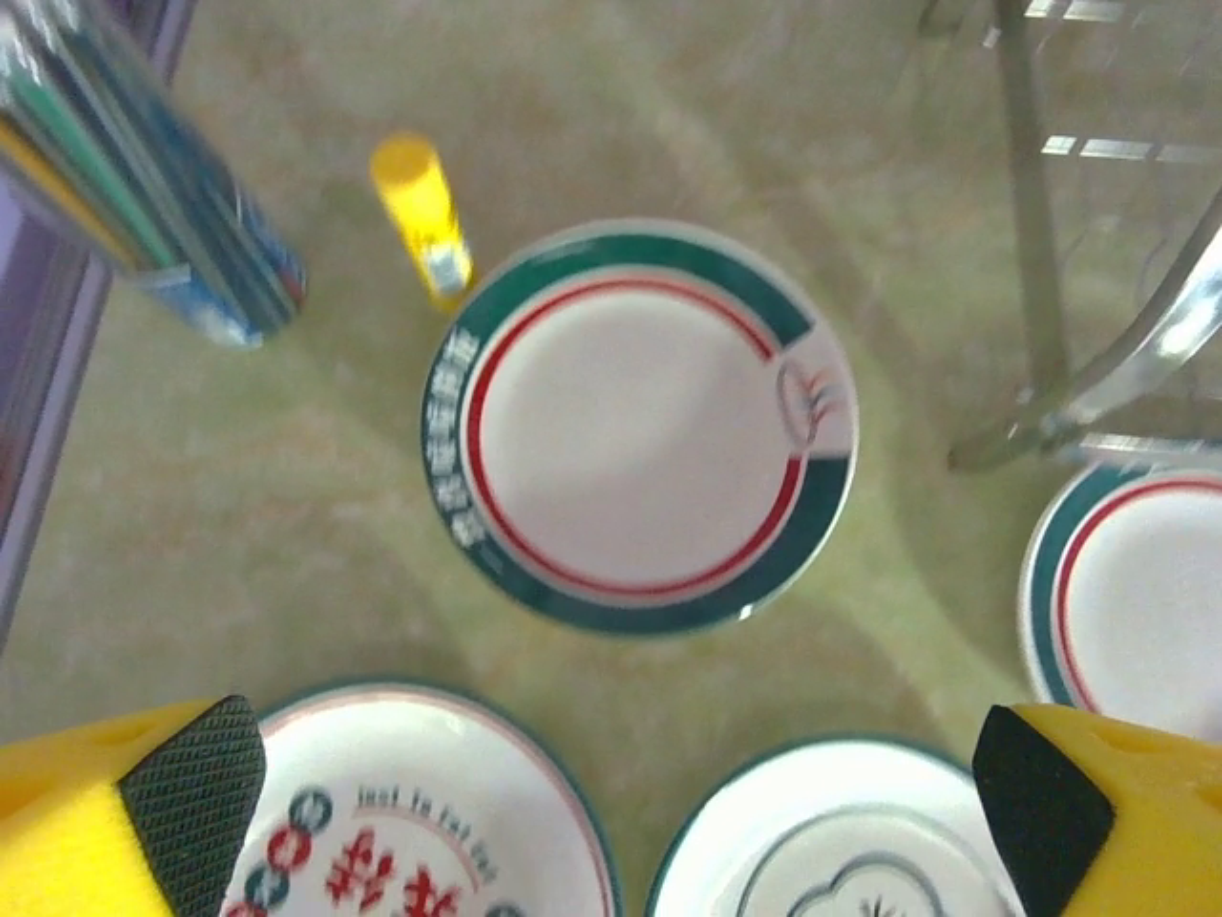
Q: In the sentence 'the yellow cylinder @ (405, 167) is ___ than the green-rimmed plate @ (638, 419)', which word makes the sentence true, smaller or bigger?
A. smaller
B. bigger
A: A.
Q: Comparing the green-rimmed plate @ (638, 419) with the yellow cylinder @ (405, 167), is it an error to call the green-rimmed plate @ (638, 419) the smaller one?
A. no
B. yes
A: B.
